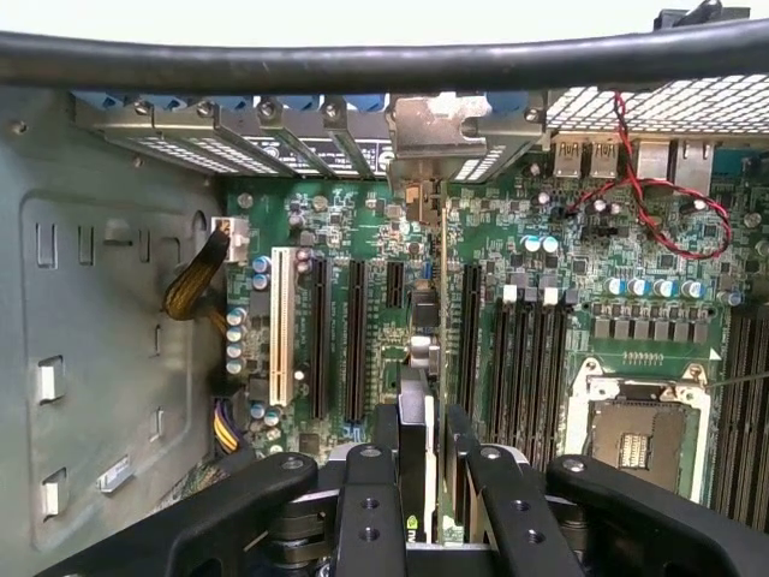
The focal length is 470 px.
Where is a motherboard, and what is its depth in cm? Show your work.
Position in the image: (578, 337)
Edge pixels: (229, 328), (729, 335)
Apparent size = √((729 − 229)² + (335 − 328)²) = 500 px
Actual size ≈ 27.0 cm
Distance = focal length × actual size ÷ apparent size = 470 × 27.0 ÷ 500 = 25.4 cm
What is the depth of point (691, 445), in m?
0.258
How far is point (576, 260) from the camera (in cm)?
25.2
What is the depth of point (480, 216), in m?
0.254
